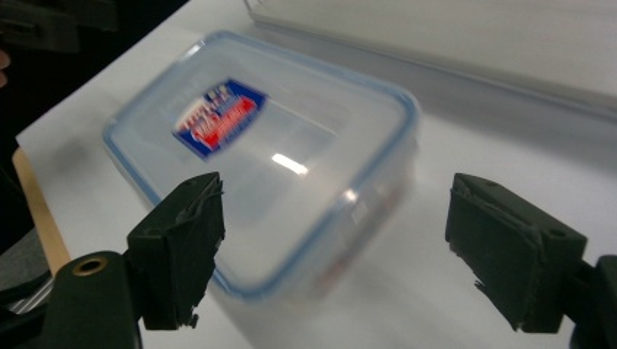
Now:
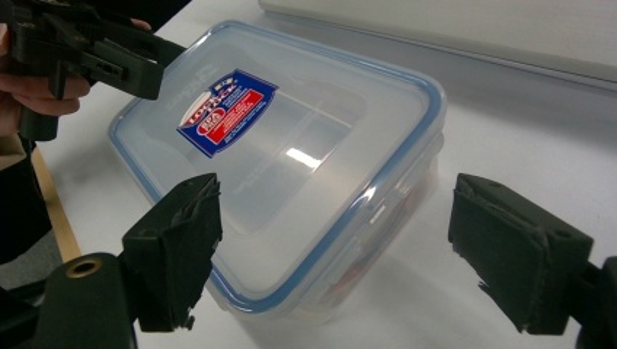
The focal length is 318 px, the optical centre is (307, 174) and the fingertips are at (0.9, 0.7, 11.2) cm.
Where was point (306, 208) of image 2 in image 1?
[293, 208]
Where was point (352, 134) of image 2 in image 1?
[337, 140]
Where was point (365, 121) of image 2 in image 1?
[348, 129]
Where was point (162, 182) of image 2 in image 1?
[158, 183]
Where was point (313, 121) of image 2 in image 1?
[300, 128]
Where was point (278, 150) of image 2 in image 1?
[268, 155]
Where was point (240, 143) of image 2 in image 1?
[233, 147]
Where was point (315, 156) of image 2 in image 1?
[302, 164]
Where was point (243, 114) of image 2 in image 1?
[236, 120]
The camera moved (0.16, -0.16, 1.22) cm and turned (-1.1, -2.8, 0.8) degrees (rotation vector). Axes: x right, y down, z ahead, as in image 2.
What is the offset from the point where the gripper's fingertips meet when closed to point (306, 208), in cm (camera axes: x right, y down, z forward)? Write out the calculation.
Match in image 1: (293, 208)
Lens distortion: small
Without the rotation = (293, 208) rotated by (1.1, 2.8, -0.8) degrees = (309, 202)
Shift in y = 202 - 208 = -6 px, too small to triangulate
Depth by eye ~ 14.0 cm
Right of the camera = (x - centre x) * depth / focal length = (306 - 307) * 14.0 / 318 = 0.0 cm
Down from the camera = (y - centre y) * depth / focal length = (208 - 174) * 14.0 / 318 = 1.5 cm
From the fingertips = (right, down, depth) - fingertips = (0.0, 1.5, 14.0) - (0.9, 0.7, 11.2) = (-0.9, 0.8, 2.8) cm
Between the fingers? no
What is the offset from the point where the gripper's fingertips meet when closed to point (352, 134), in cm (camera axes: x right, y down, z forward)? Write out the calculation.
Match in image 1: (337, 140)
Lens distortion: small
Without the rotation = (337, 140) rotated by (1.1, 2.8, -0.8) degrees = (352, 133)
Shift in y = 133 - 134 = -1 px, too small to triangulate
Depth by eye ~ 15.2 cm
Right of the camera = (x - centre x) * depth / focal length = (352 - 307) * 15.2 / 318 = 2.2 cm
Down from the camera = (y - centre y) * depth / focal length = (134 - 174) * 15.2 / 318 = -1.9 cm
From the fingertips = (right, down, depth) - fingertips = (2.2, -1.9, 15.2) - (0.9, 0.7, 11.2) = (1.3, -2.6, 4.0) cm
Between the fingers? no
